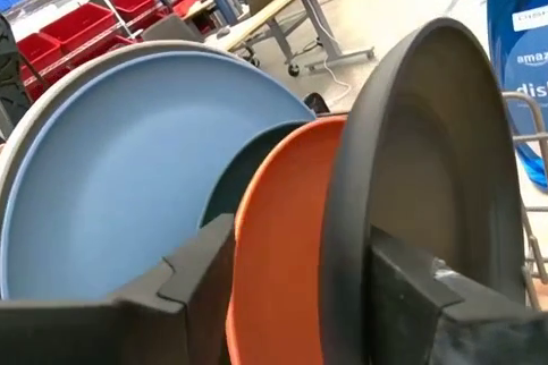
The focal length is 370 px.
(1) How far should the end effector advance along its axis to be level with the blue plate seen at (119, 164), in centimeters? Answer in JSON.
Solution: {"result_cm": 11.8}
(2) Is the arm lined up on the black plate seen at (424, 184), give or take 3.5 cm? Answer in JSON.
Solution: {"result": false}
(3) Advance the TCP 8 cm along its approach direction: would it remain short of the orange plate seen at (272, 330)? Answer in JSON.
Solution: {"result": false}
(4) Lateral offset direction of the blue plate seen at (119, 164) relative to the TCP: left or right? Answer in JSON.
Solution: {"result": "left"}
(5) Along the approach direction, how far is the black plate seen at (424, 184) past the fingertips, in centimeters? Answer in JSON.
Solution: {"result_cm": 5.4}
